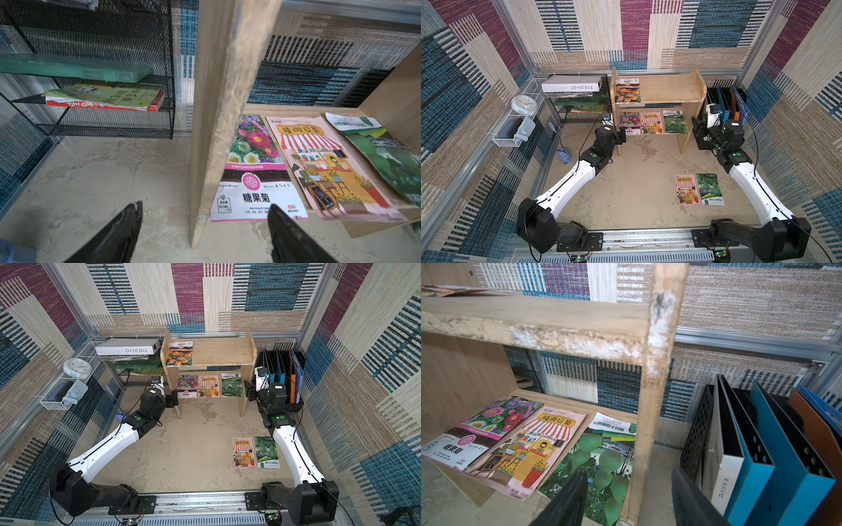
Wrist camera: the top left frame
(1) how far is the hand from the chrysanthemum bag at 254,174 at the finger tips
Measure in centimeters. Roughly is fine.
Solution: About 12 centimetres
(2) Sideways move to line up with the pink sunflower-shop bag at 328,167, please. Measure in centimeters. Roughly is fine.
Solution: 18 centimetres to the right
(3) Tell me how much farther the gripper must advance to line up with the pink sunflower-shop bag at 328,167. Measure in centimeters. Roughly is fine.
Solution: About 10 centimetres
